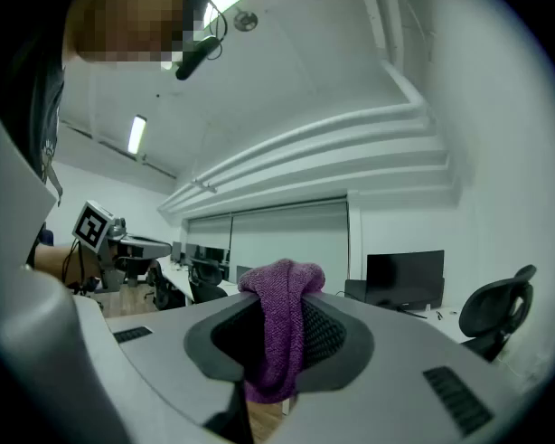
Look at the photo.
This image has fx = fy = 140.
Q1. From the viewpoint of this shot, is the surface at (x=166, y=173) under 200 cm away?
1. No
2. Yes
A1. 1

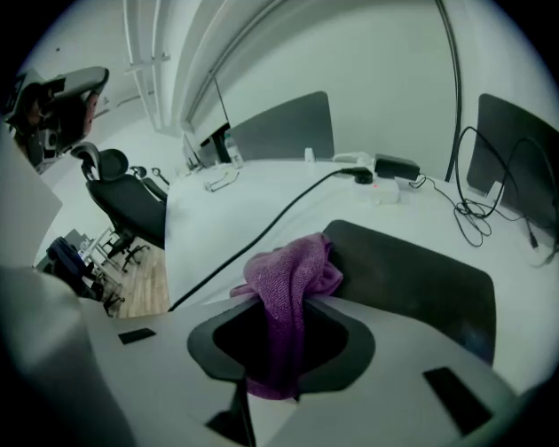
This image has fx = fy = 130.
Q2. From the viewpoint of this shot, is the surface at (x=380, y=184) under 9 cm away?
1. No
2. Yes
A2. 1

